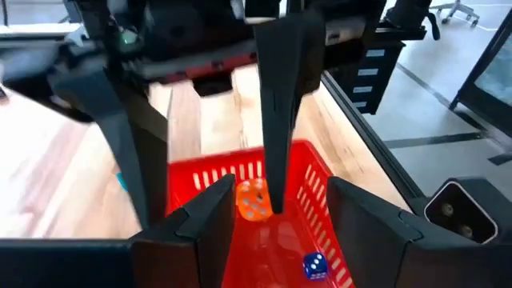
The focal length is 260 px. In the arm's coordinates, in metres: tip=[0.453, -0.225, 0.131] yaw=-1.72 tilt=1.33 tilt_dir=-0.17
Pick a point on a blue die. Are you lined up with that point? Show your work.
Blue die: pixel (314, 262)
Where the gripper would land, going straight down: (281, 191)
Offset right in the image ~ 0.034 m
Offset up in the image ~ 0.021 m, after correcting for the viewing angle (in raw pixels, the point is below the landing spot)
Image right, in the arm's axes = (cos(yaw), sin(yaw)) = (cos(-1.72), sin(-1.72)) = (-0.149, -0.989)
Image up, in the arm's axes = (-sin(yaw), cos(yaw)) = (0.989, -0.149)
Move = offset right * image right + offset up * image up = 0.034 * (-0.149, -0.989) + 0.021 * (0.989, -0.149) = (0.016, -0.037) m
New position = tip + move = (0.453, -0.225) + (0.016, -0.037) = (0.469, -0.262) m
Distance to move = sqrt(0.016**2 + (-0.037)**2) = 0.040 m
Lined up (within 0.02 m)? 0.040 >= 0.02, so no
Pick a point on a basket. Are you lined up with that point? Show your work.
Basket: pixel (273, 242)
Where the gripper would land, going straight down: (281, 191)
Offset right in the image ~ 0.009 m, after correcting for the viewing angle (in raw pixels, the point is left of the landing spot)
Offset up in the image ~ 0.044 m, after correcting for the viewing angle (in raw pixels, the point is below the landing spot)
Image right, in the arm's axes = (cos(yaw), sin(yaw)) = (cos(-1.72), sin(-1.72)) = (-0.149, -0.989)
Image up, in the arm's axes = (-sin(yaw), cos(yaw)) = (0.989, -0.149)
Move = offset right * image right + offset up * image up = 0.009 * (-0.149, -0.989) + 0.044 * (0.989, -0.149) = (0.042, -0.015) m
New position = tip + move = (0.453, -0.225) + (0.042, -0.015) = (0.495, -0.240) m
Distance to move = sqrt(0.042**2 + (-0.015)**2) = 0.045 m
Lined up (within 0.02 m)? 0.045 >= 0.02, so no
